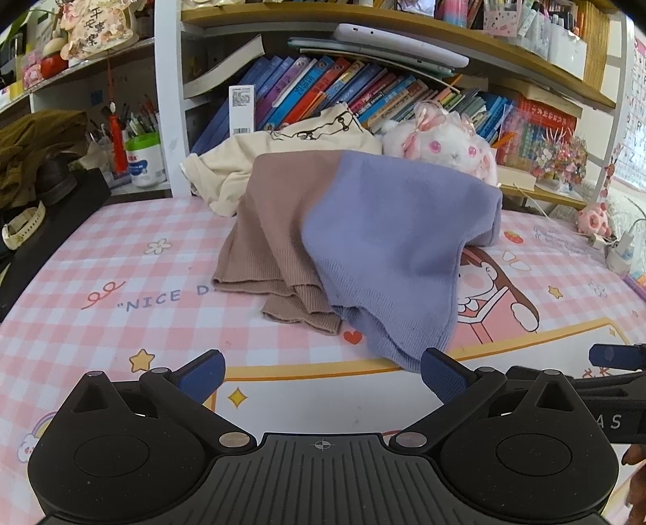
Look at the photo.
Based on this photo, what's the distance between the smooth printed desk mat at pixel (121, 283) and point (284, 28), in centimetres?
Roughly 47.9 centimetres

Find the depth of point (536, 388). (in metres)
Roughly 0.073 metres

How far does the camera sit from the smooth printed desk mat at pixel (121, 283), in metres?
Roughly 0.286 metres

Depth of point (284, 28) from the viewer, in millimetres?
Roughly 388 millimetres

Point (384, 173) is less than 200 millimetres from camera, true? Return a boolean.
False

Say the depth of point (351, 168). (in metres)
Roughly 0.297 metres

